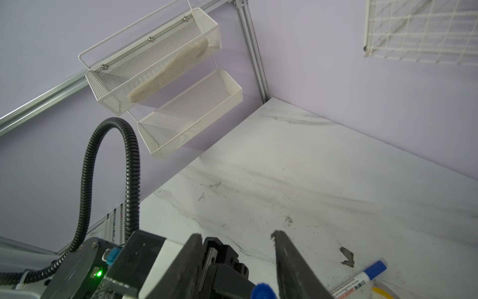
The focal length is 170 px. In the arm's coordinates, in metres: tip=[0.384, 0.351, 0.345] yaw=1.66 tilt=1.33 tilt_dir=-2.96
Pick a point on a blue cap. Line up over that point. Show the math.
Blue cap: pixel (377, 268)
Where the gripper would land: below the picture
Offset right in the picture ≈ 0.147 m
Offset up in the picture ≈ 0.042 m
Picture right, in the arm's axes = (cos(yaw), sin(yaw)) = (cos(1.66), sin(1.66)) = (-0.089, 0.996)
Picture up, in the arm's axes = (-sin(yaw), cos(yaw)) = (-0.996, -0.089)
Move = offset right × picture right + offset up × picture up = 0.147 × (-0.089, 0.996) + 0.042 × (-0.996, -0.089) = (-0.055, 0.143) m
Target = tip + move = (0.384, 0.351) + (-0.055, 0.143) = (0.329, 0.494) m
Distance to move = √((-0.055)² + 0.143²) = 0.153 m
Lined up already (within 0.02 m)? 0.153 ≥ 0.02, so no
